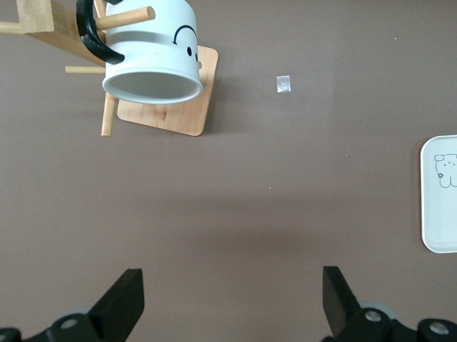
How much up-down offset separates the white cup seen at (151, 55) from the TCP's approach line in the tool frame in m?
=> up 0.144 metres
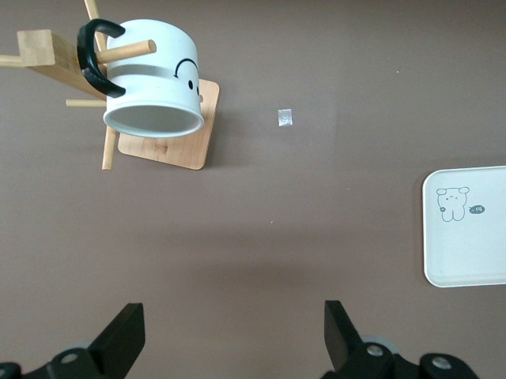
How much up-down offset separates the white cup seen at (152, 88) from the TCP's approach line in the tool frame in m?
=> up 0.144 metres
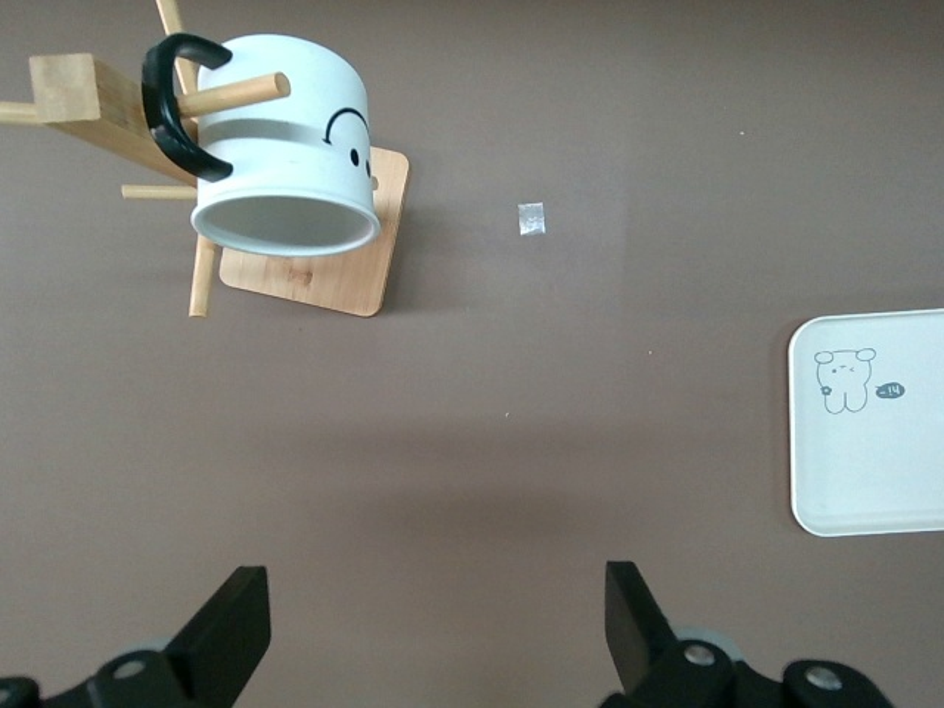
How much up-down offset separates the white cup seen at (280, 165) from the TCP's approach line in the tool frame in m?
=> up 0.144 metres
